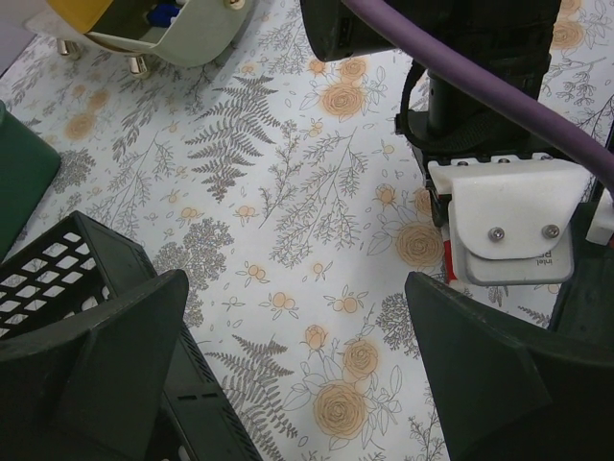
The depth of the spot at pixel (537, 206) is 0.145 meters.
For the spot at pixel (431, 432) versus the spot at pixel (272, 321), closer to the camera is the spot at pixel (431, 432).
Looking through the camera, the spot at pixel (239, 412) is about 0.298 meters away.
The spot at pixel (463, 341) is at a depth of 0.099 meters.
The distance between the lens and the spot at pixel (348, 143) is 0.366 meters.
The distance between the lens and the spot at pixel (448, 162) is 0.192 meters.
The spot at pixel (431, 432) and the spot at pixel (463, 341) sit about 0.210 meters from each other.
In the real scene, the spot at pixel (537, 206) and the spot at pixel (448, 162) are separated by 0.056 meters, point to point.
